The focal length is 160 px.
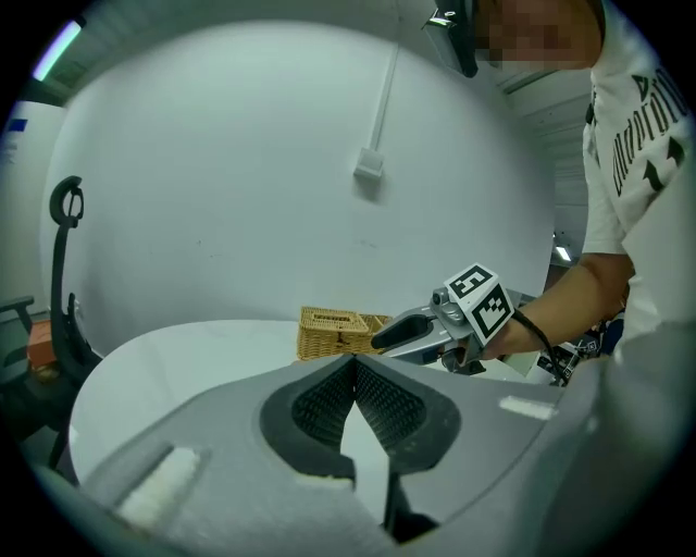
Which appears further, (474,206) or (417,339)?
(474,206)

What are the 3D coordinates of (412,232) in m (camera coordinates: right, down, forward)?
(0.245, -0.173, 0.607)

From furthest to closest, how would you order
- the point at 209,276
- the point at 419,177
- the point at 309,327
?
the point at 419,177
the point at 209,276
the point at 309,327

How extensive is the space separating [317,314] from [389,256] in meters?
0.343

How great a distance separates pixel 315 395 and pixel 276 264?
20.60 inches

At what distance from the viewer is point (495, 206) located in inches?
27.37

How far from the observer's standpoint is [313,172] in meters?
0.489

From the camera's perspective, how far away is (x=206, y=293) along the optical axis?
1.586 ft

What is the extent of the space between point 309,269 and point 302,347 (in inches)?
10.34

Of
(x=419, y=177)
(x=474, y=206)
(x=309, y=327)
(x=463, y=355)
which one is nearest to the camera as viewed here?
(x=463, y=355)

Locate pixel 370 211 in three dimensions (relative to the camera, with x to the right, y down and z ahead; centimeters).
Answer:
(7.2, -23.0, 55.5)

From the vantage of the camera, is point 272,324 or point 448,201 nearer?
point 272,324

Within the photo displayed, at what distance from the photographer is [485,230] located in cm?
70.3

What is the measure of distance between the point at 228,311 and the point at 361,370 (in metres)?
0.620

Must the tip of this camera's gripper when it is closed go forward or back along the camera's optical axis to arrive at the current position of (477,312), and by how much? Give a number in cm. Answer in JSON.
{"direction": "forward", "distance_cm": 5.0}

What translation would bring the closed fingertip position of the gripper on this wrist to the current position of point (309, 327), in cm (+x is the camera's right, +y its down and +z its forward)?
(-10.6, 7.1, 27.1)

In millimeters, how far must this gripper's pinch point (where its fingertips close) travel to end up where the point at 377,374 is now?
35

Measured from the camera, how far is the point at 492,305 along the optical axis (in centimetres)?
15.9

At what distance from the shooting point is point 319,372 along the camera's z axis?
0.255 ft

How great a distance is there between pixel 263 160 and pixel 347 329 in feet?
1.951

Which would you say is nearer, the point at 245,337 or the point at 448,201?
the point at 245,337

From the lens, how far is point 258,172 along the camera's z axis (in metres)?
0.450

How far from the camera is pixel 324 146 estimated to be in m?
0.476

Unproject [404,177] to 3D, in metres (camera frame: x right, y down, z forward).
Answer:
(0.206, -0.377, 0.556)

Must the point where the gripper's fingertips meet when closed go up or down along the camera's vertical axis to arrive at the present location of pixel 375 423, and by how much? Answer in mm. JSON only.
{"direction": "down", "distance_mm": 32}

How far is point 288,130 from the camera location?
17.19 inches

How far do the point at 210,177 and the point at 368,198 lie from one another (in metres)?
0.563
